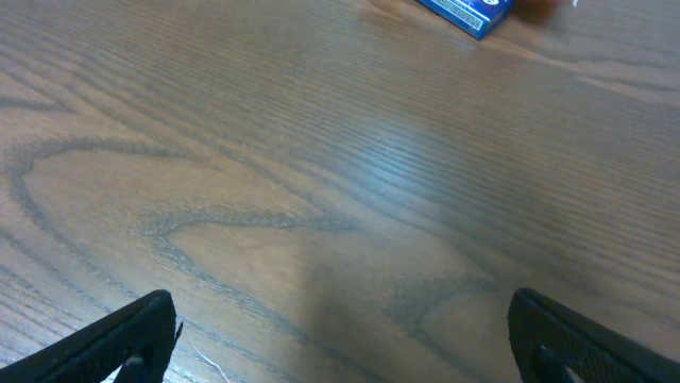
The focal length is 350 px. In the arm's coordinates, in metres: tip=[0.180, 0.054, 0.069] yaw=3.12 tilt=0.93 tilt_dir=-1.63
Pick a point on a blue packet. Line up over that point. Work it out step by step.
Blue packet: at (475, 15)
Spot straight below the gripper: (327, 342)
Gap right in the picture ≈ 0.105 m
Gap up in the picture ≈ 0.223 m
Picture right, in the arm's axes = (cos(yaw), sin(yaw)) = (cos(3.12), sin(3.12)) = (-1.000, 0.022)
Picture up, in the arm's axes = (-sin(yaw), cos(yaw)) = (-0.022, -1.000)
Move = gap right × picture right + gap up × picture up = 0.105 × (-1.000, 0.022) + 0.223 × (-0.022, -1.000) = (-0.110, -0.221) m
Target = tip + move = (0.180, 0.054) + (-0.110, -0.221) = (0.070, -0.167) m
Distance to move = √((-0.110)² + (-0.221)²) = 0.247 m
Lined up already (within 0.02 m)? 0.247 ≥ 0.02, so no
